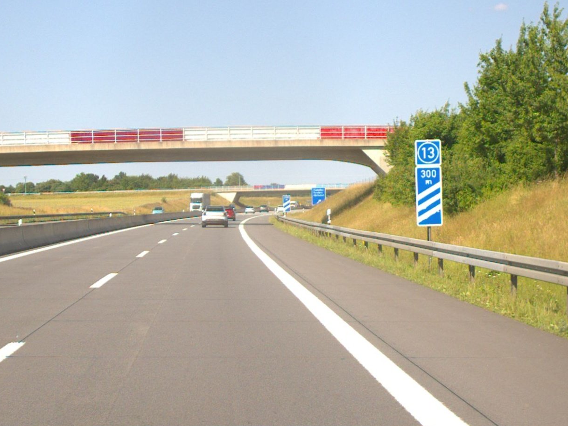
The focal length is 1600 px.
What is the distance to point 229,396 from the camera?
12473 mm

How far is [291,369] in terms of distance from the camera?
574 inches

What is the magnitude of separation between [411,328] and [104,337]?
12.5 ft

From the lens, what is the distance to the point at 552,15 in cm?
6169

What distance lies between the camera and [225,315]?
21564 mm

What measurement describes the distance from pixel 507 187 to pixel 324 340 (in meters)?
49.6

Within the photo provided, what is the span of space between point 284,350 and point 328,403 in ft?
14.6

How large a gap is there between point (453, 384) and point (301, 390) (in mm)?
1358

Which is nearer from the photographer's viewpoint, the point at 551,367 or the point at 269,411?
the point at 269,411

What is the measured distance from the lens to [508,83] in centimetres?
6148

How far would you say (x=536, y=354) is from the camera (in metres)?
16.3

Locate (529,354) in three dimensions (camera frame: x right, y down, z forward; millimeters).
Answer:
(2474, 1421, 16250)

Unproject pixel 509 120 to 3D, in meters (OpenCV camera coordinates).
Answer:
(8.76, -3.59, 62.58)

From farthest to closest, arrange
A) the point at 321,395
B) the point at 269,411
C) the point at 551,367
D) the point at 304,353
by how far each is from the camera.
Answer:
the point at 304,353 > the point at 551,367 > the point at 321,395 > the point at 269,411

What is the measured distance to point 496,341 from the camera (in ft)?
58.1

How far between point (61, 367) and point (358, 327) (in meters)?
5.72

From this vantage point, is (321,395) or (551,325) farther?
(551,325)

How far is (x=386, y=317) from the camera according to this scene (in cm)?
2119

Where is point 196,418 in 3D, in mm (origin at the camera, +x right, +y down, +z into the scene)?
(-614, 1441, 11264)

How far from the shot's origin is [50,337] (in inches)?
704

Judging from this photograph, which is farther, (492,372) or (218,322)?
(218,322)

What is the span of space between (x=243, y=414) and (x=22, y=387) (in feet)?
7.71

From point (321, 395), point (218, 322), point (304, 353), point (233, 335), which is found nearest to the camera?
point (321, 395)
